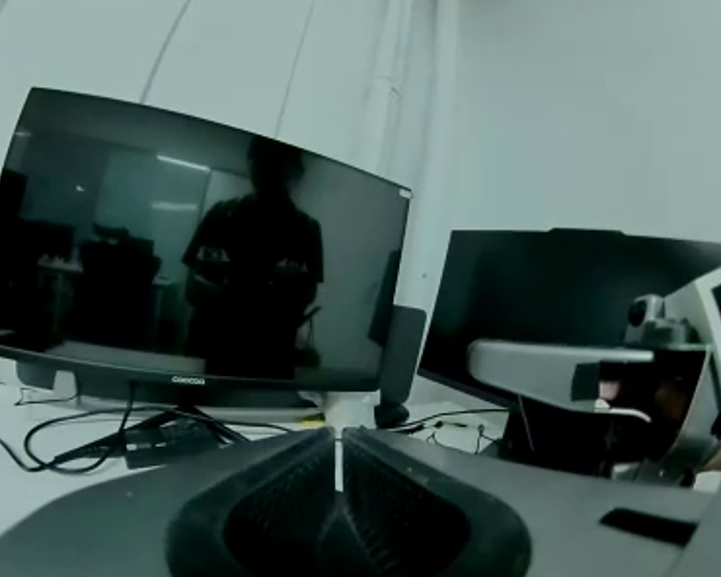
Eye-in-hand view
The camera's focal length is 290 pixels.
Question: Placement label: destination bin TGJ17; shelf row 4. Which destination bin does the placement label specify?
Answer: The placement label specifies destination bin TGJ17.

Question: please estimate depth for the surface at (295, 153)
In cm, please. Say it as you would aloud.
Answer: Forty centimetres.

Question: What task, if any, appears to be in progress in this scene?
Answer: No clear task is evident

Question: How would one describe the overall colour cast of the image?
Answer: Cool and slightly greenish

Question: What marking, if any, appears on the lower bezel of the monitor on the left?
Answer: A small, light-coloured logo or line of lettering appears at the centre of the lower bezel.

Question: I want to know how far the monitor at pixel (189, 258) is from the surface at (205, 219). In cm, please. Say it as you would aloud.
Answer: Six centimetres.

